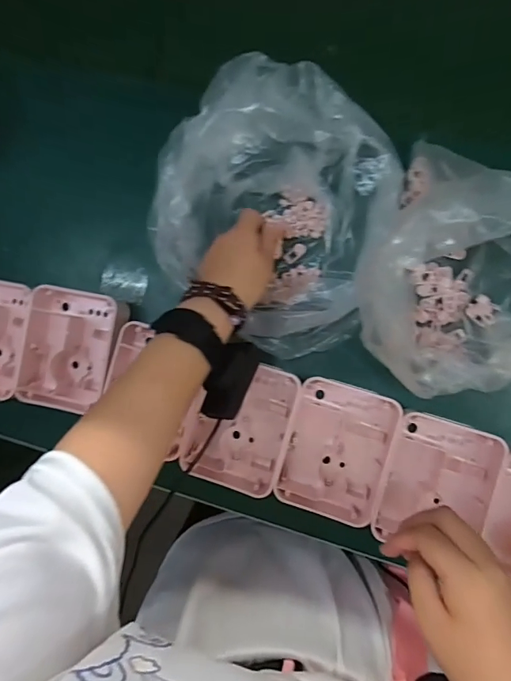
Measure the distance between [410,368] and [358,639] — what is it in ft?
0.706

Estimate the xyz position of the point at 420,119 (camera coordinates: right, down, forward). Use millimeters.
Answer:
(220, -294, 587)

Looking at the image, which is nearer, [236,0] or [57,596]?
[57,596]

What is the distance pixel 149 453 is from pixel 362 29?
58.8cm

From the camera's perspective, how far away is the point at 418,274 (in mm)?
447

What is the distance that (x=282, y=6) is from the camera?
1.853 feet

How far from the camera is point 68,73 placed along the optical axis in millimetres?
678

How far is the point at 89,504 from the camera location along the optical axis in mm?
264

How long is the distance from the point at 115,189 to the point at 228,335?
0.546 metres

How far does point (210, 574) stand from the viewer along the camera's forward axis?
0.408 metres

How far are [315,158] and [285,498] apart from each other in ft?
1.062

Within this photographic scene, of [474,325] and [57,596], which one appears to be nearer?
[57,596]

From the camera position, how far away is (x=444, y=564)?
0.906ft

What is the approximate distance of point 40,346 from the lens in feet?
1.629

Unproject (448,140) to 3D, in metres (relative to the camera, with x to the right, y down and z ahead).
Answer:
(0.253, -0.262, 0.575)

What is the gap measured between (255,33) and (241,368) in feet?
1.537

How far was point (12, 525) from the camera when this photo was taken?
241mm

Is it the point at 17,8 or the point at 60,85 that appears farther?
the point at 60,85

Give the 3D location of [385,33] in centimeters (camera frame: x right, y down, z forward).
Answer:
(16.8, -39.6, 56.7)

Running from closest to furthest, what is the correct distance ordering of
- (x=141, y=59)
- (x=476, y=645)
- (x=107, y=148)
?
1. (x=476, y=645)
2. (x=141, y=59)
3. (x=107, y=148)

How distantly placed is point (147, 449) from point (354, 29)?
23.03 inches

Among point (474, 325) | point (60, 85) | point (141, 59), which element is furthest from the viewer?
point (60, 85)

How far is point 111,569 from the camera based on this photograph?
0.873 feet
